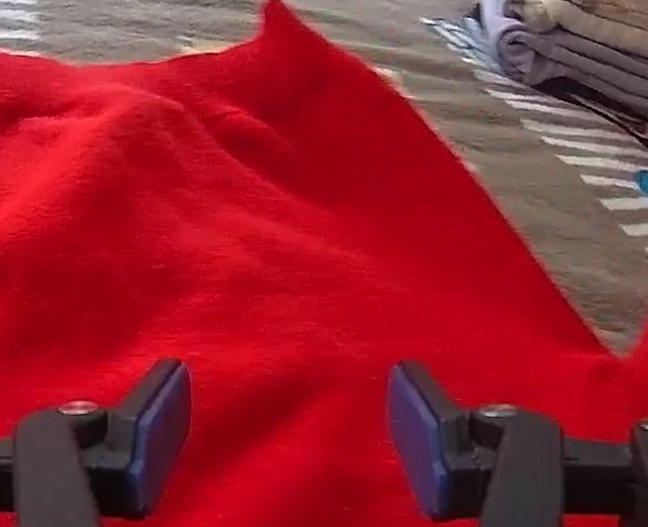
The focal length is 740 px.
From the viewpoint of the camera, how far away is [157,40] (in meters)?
0.396

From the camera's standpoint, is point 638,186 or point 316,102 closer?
point 316,102

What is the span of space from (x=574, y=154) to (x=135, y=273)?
12.73 inches

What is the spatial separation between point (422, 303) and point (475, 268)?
1.31 inches

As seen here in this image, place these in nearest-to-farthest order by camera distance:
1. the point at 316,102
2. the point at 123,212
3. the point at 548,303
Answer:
the point at 123,212 → the point at 548,303 → the point at 316,102

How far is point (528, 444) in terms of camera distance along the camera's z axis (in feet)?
0.321

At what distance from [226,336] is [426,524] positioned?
84mm

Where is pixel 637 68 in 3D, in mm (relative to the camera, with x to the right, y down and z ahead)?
(256, -154, 547)

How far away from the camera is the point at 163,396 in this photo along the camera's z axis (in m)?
0.122

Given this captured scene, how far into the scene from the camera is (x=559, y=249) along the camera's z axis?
0.359 m

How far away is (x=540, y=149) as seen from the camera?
1.465ft

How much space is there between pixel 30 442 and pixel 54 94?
243 mm

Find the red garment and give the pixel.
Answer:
[130,204]

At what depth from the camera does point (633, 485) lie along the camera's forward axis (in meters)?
0.094

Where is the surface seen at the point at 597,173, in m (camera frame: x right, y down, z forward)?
(0.174, -0.055, 0.445)

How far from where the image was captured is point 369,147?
0.332 meters

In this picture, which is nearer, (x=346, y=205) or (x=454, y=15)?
(x=346, y=205)

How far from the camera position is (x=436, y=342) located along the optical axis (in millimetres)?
266
